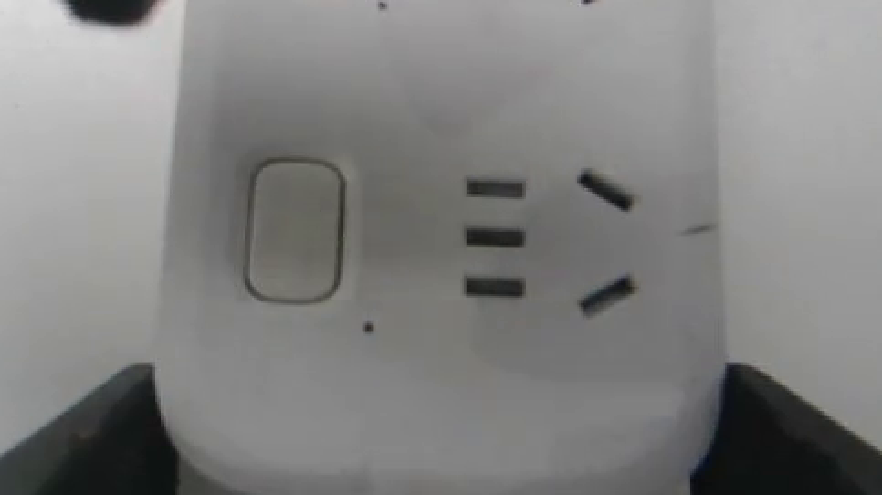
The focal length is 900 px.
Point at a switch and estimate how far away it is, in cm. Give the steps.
Position in the image: (298, 196)
Edge pixels: (291, 303), (299, 162)
Apparent size = sqrt((299 - 291)^2 + (303 - 162)^2) = 141 px
Physical size: about 1.7 cm
Distance = focal length * physical size / apparent size = 900 * 1.7 / 141 = 10.9 cm
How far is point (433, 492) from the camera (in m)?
0.10
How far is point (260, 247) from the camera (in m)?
0.11
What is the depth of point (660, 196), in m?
0.11
